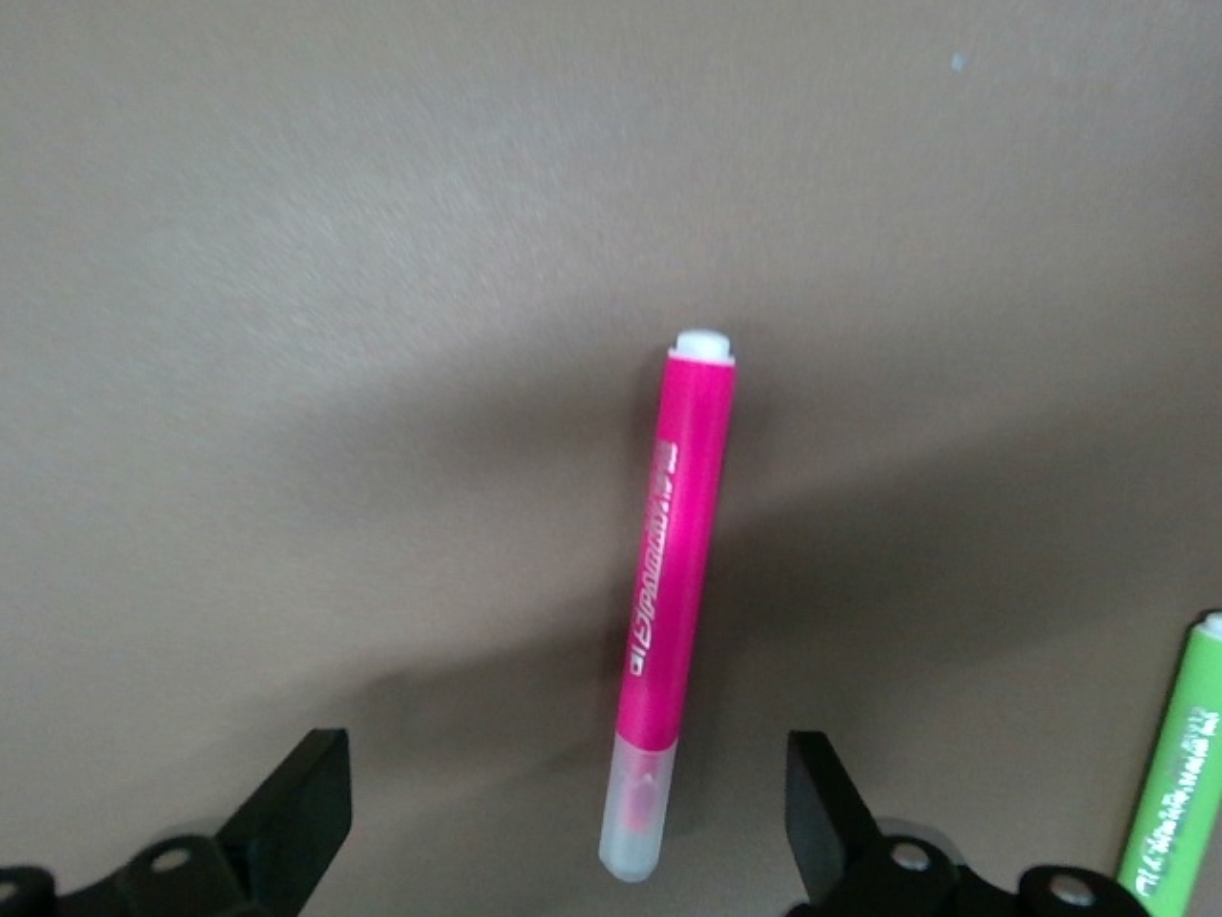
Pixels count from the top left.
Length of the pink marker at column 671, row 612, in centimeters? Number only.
13.2
